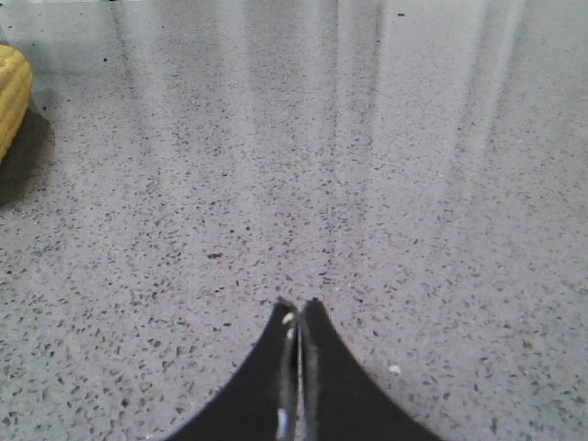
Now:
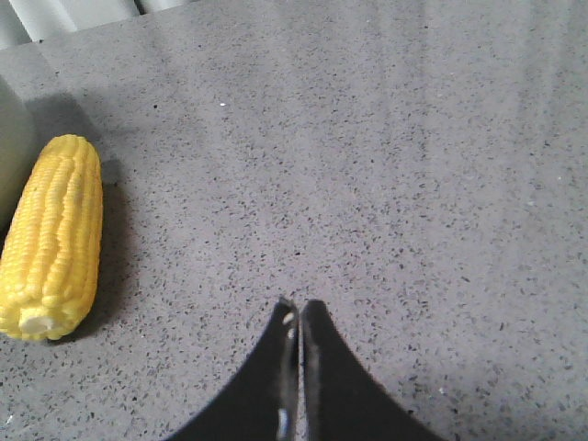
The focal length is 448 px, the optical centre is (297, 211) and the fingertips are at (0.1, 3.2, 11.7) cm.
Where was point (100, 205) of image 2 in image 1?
[22, 109]
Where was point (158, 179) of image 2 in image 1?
[91, 110]
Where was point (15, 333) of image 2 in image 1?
out of view
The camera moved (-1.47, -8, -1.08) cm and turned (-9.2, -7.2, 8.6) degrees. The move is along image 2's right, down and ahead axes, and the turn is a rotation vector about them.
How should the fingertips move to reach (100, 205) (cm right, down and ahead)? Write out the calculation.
Match in image 1: (22, 109)
Lens distortion: small
Without the rotation = (22, 109) rotated by (9.2, 7.2, -8.6) degrees = (68, 78)
Shift in y = 78 - 205 = -127 px
Pixels from centre = 78 - 211 = -133 px
Depth = (focal length · move down - pixels from centre · move ahead) / shift = (448 · (-8) - (-133) · (-1.08)) / (-127) = (-3584 - 143.64) / (-127) = -3727.64 / (-127) = 29.4 cm
Right of the camera = (x - centre x) · depth / focal length = (100 - 297) · 29.4 / 448 = -12.9 cm
Down from the camera = (y - centre y) · depth / focal length = (205 - 211) · 29.4 / 448 = -0.4 cm
From the fingertips = (right, down, depth) - fingertips = (-12.9, -0.4, 29.4) - (0.1, 3.2, 11.7) = (-13.0, -3.6, 17.7) cm
Is that point where the fingertips would close? no
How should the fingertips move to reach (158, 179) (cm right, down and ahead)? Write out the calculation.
Match in image 1: (91, 110)
Lens distortion: small
Without the rotation = (91, 110) rotated by (9.2, 7.2, -8.6) degrees = (131, 67)
Shift in y = 67 - 179 = -112 px
Pixels from centre = 67 - 211 = -144 px
Depth = (focal length · move down - pixels from centre · move ahead) / shift = (448 · (-8) - (-144) · (-1.08)) / (-112) = (-3584 - 155.52) / (-112) = -3739.52 / (-112) = 33.4 cm
Right of the camera = (x - centre x) · depth / focal length = (158 - 297) · 33.4 / 448 = -10.4 cm
Down from the camera = (y - centre y) · depth / focal length = (179 - 211) · 33.4 / 448 = -2.4 cm
From the fingertips = (right, down, depth) - fingertips = (-10.4, -2.4, 33.4) - (0.1, 3.2, 11.7) = (-10.5, -5.6, 21.7) cm
Is that point where the fingertips would close? no
